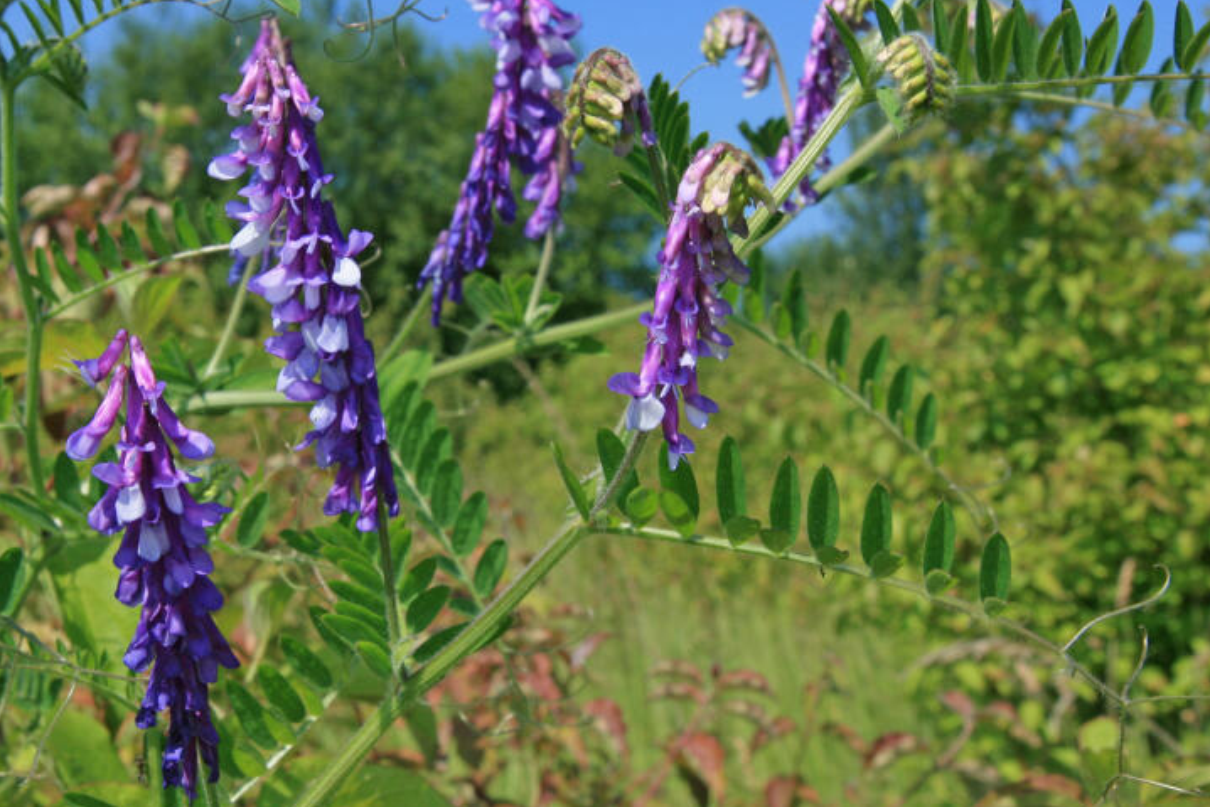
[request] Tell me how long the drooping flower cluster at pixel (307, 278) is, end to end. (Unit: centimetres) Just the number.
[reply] 7
